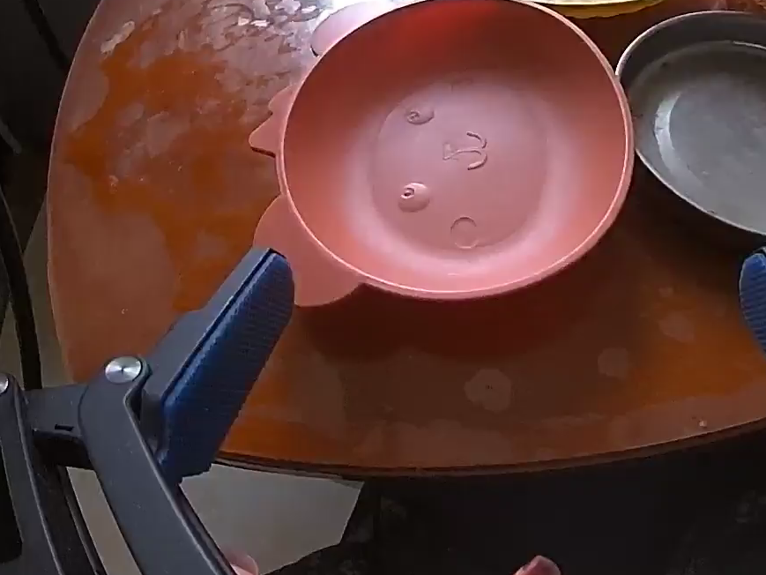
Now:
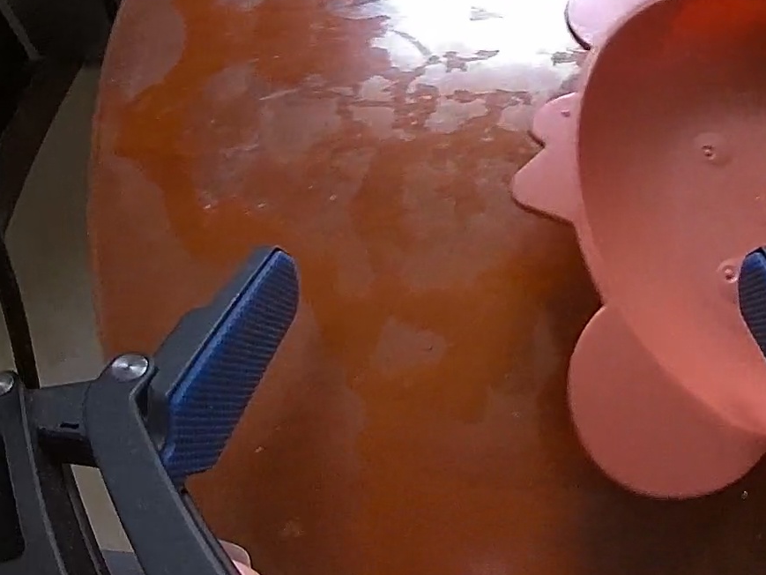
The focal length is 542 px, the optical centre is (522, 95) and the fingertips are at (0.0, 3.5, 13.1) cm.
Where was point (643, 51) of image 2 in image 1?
[363, 53]
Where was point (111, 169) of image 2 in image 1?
[60, 172]
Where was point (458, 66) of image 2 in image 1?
[264, 84]
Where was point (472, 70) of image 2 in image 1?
[272, 85]
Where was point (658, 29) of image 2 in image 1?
[377, 36]
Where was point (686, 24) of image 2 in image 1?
[396, 31]
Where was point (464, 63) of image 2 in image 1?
[268, 81]
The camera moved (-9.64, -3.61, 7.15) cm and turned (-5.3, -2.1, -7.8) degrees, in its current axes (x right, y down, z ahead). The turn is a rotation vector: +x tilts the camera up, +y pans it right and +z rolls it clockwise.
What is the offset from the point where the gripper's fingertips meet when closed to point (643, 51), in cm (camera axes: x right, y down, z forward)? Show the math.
Same point in image 1: (363, 53)
Lens distortion: small
Without the rotation = (363, 53) rotated by (5.3, 2.1, 7.8) degrees = (393, -17)
Disparity in x = 393 - 643 = -250 px
Pixels from centre = 393 - 522 = -129 px
Depth = (focal length · move right - pixels from centre · move ahead) / disparity = (542 · (-9.64) - (-129) · 7.15) / (-250) = (-5224.88 - (-922.35)) / (-250) = -4302.53 / (-250) = 17.2 cm
Right of the camera = (x - centre x) · depth / focal length = (643 - 522) · 17.2 / 542 = 3.8 cm
Down from the camera = (y - centre y) · depth / focal length = (51 - 95) · 17.2 / 542 = -1.4 cm
From the fingertips = (right, down, depth) - fingertips = (3.8, -1.4, 17.2) - (0.0, 3.5, 13.1) = (3.8, -4.9, 4.1) cm
Between the fingers? no
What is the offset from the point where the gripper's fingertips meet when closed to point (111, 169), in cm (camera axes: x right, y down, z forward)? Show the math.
Same point in image 1: (60, 172)
Lens distortion: too large to triangulate
Depth ≈ 14.2 cm
Right of the camera ≈ -13.8 cm
Down from the camera ≈ 2.5 cm
From the fingertips = (right, down, depth) - fingertips = (-13.8, 2.5, 14.2) - (0.0, 3.5, 13.1) = (-13.8, -1.0, 1.1) cm
Between the fingers? no
